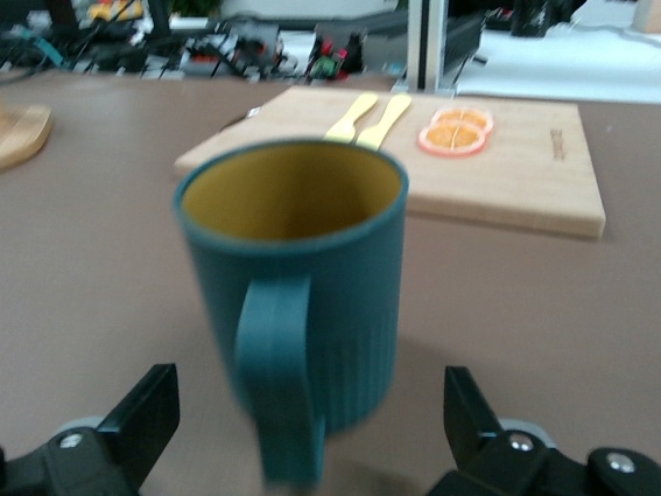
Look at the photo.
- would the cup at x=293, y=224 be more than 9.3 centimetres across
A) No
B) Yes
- A
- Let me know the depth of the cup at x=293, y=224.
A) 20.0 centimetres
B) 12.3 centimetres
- A
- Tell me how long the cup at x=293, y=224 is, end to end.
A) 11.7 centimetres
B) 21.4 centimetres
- A
